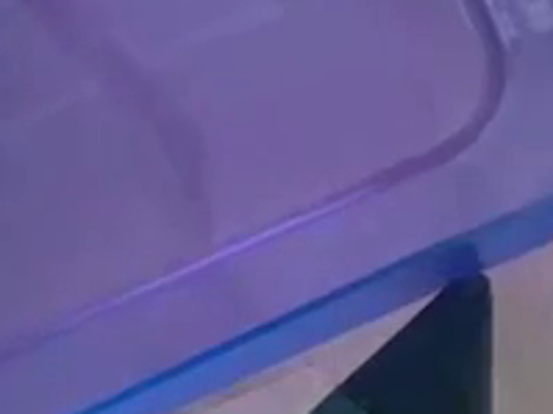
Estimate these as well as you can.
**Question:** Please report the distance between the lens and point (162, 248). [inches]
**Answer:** 5.5 in

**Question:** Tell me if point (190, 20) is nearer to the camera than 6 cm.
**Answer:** nope

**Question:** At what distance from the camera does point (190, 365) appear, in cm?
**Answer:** 13.0 cm

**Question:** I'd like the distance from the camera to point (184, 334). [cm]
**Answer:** 13.2 cm

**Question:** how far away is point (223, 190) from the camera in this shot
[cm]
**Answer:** 13.9 cm

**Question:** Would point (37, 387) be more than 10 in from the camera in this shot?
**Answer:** nope

